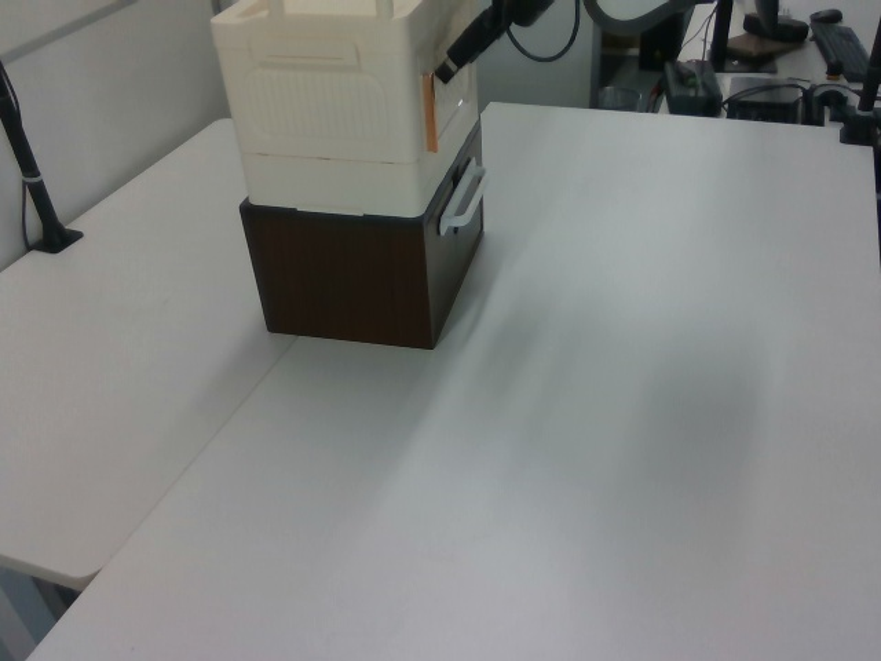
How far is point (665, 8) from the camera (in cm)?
85.2
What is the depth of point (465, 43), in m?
1.010
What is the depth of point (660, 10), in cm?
85.3
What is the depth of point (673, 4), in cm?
84.8
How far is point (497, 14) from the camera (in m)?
1.010
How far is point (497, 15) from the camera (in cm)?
101.1
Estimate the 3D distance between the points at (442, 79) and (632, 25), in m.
0.278
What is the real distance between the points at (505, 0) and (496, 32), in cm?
4.9
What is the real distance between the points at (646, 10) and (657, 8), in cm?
1.1
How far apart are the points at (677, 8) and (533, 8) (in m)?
0.203
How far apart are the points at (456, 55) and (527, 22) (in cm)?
9.5
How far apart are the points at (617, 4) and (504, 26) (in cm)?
23.4
